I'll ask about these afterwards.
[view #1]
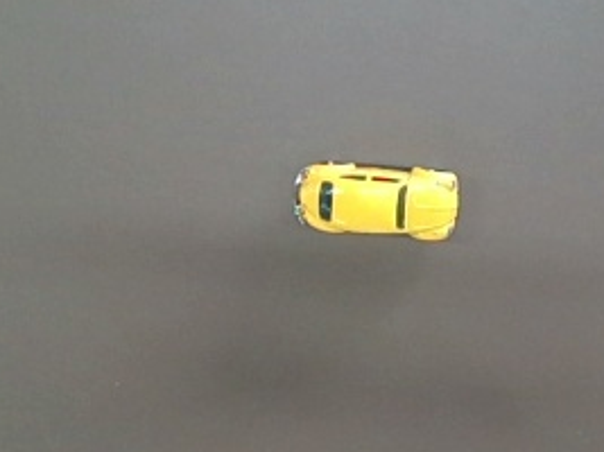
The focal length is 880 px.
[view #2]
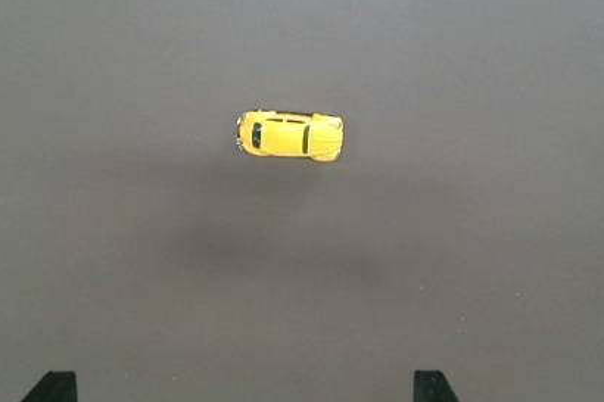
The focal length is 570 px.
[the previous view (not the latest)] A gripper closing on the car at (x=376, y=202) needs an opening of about 4 centimeters.
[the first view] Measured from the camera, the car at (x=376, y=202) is 57 centimeters away.
